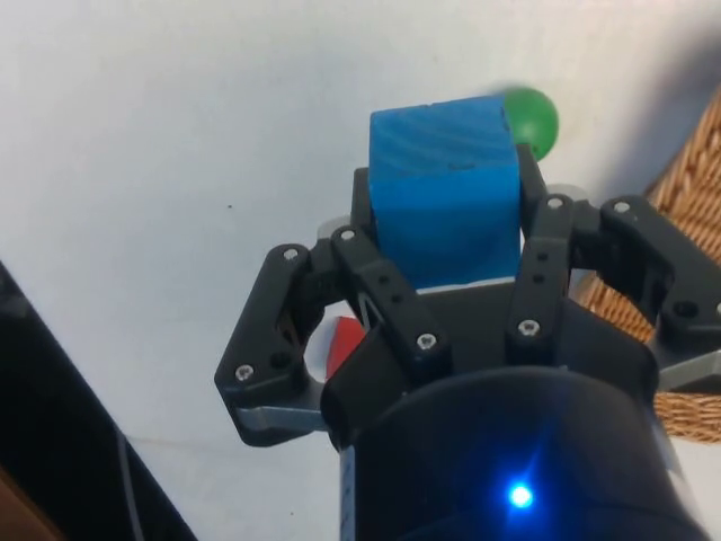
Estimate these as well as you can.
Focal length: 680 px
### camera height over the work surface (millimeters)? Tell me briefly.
The camera is at 372 millimetres.

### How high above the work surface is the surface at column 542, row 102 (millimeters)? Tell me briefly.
It's 26 millimetres up.

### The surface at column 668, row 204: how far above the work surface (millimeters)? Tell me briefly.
It's 60 millimetres up.

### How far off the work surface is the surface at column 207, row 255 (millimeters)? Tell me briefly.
It's 0 millimetres up.

